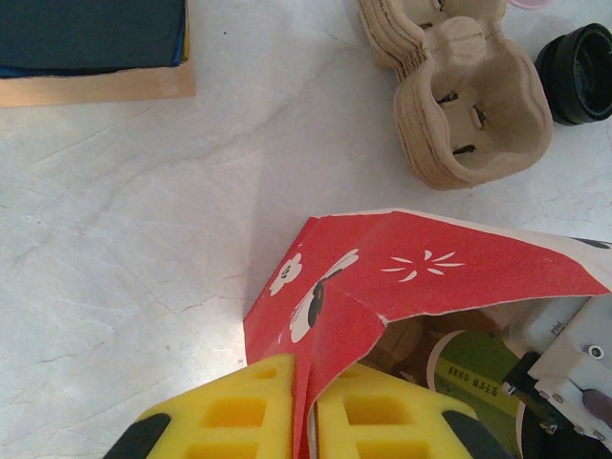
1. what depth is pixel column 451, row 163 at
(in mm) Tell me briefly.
The scene depth at pixel column 451, row 163 is 273 mm.
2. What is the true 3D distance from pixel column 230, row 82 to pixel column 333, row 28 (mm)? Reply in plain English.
Straight-line distance, pixel column 230, row 82 to pixel column 333, row 28: 112 mm.
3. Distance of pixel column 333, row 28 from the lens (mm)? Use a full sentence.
In camera coordinates, pixel column 333, row 28 has a depth of 350 mm.
